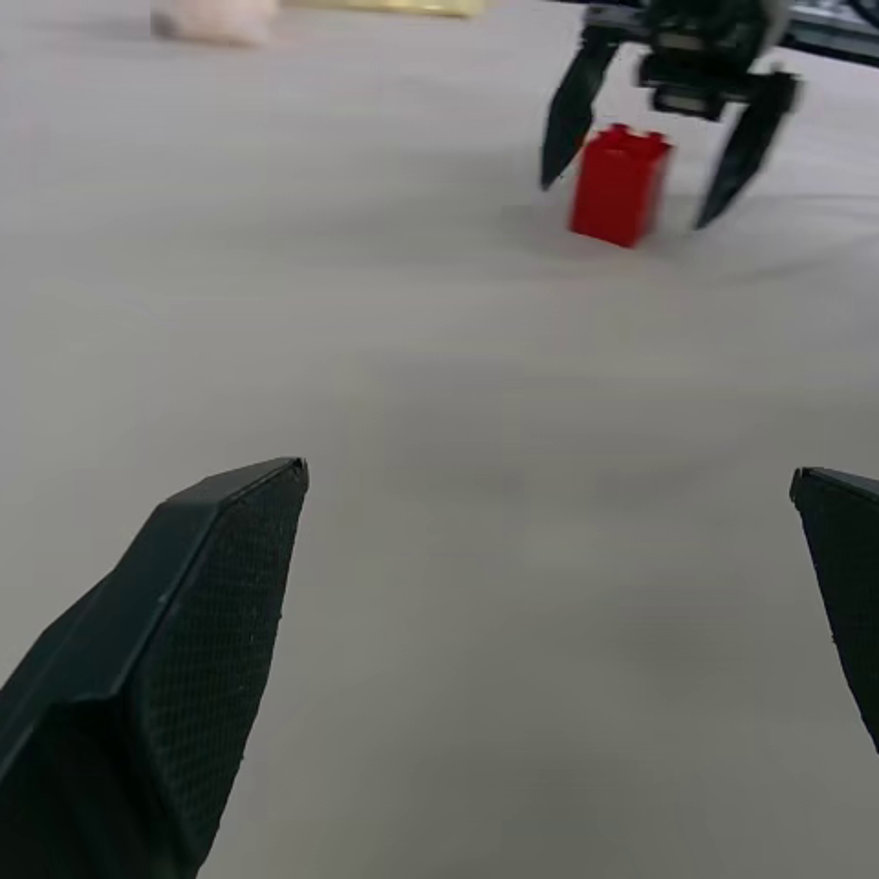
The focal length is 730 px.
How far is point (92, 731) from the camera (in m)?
0.057
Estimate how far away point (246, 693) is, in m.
0.077
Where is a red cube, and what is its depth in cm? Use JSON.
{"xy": [621, 182], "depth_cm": 30.2}
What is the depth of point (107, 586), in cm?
6.6
